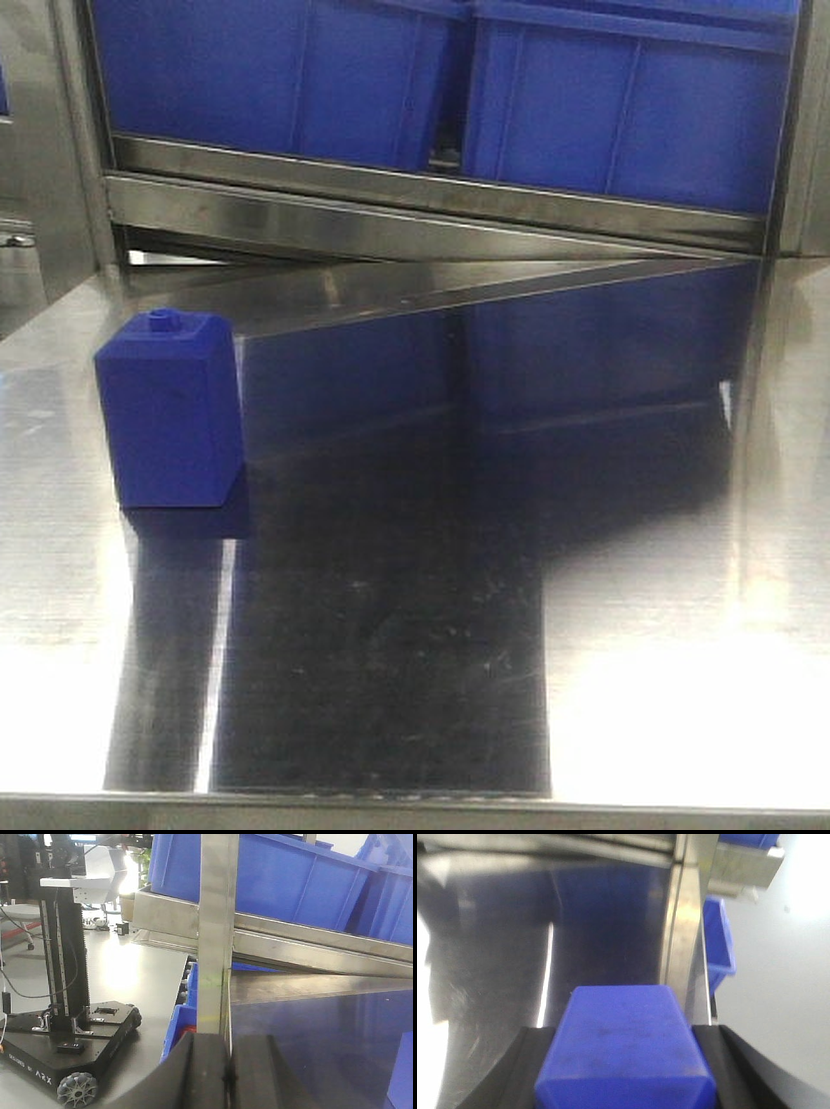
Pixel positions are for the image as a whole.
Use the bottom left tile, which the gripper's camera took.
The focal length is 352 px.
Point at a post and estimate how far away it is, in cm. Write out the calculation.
Pixel: (215, 926)
Endpoints: (199, 929), (233, 930)
Size in pixels = sqrt((233 - 199)**2 + (930 - 929)**2) = 34 px
Real size ~ 6.2 cm
Distance = focal length * real size / size in pixels = 352 * 6.2 / 34 = 64.2 cm
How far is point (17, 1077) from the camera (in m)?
1.526
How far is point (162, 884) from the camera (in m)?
0.692
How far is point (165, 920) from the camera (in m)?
0.673
